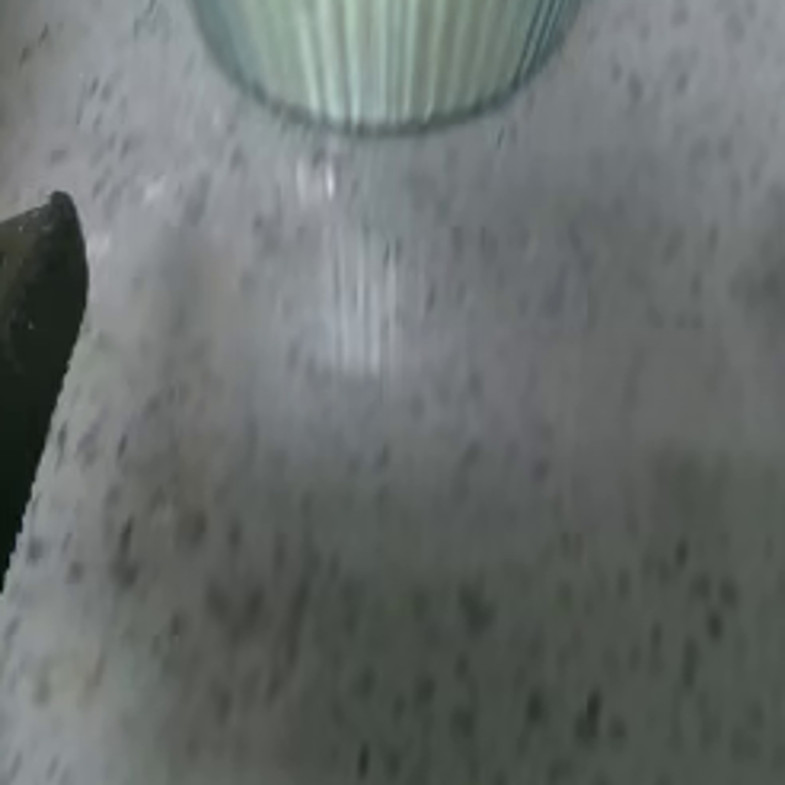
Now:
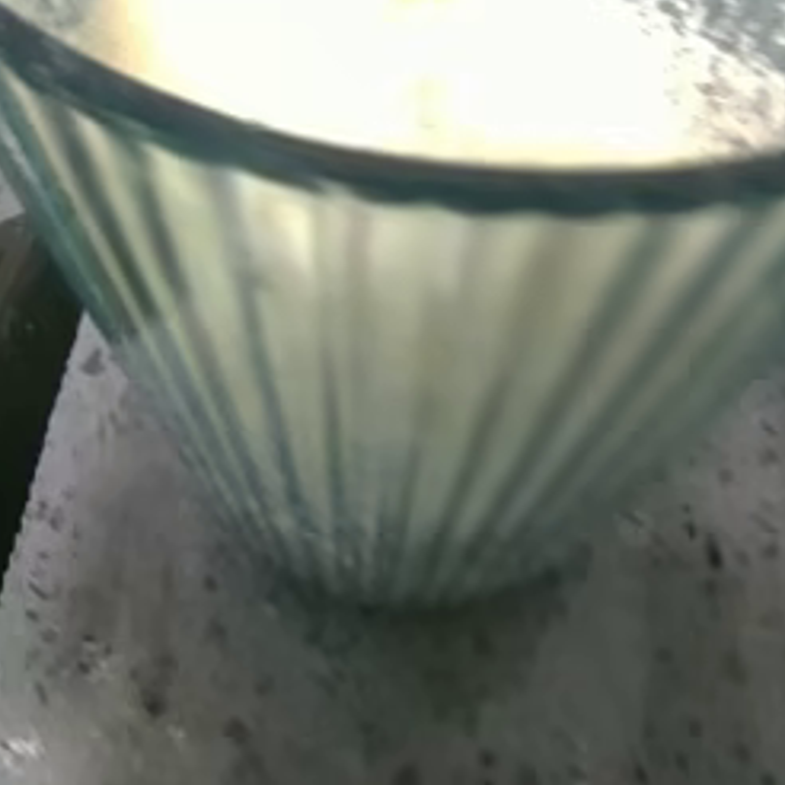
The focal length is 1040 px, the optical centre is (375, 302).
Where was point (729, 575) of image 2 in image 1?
[638, 86]
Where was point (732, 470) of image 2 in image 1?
[642, 15]
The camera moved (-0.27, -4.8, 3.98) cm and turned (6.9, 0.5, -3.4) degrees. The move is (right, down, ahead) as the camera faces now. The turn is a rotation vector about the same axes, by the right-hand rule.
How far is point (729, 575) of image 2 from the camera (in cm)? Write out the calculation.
Same point in image 1: (638, 86)
Lens distortion: small
Without the rotation = (638, 86) rotated by (-6.9, -0.5, 3.4) degrees = (633, 230)
Shift in y = 230 - 575 = -345 px
Pixels from centre = 230 - 302 = -72 px
Depth = (focal length · move down - pixels from centre · move ahead) / shift = (1040 · (-4.8) - (-72) · 3.98) / (-345) = (-4992 - (-286.56)) / (-345) = -4705.44 / (-345) = 13.6 cm
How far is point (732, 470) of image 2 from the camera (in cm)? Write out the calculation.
Same point in image 1: (642, 15)
Lens distortion: small
Without the rotation = (642, 15) rotated by (-6.9, -0.5, 3.4) degrees = (638, 162)
Shift in y = 162 - 470 = -308 px
Pixels from centre = 162 - 302 = -140 px
Depth = (focal length · move down - pixels from centre · move ahead) / shift = (1040 · (-4.8) - (-140) · 3.98) / (-308) = (-4992 - (-557.2)) / (-308) = -4434.8 / (-308) = 14.4 cm
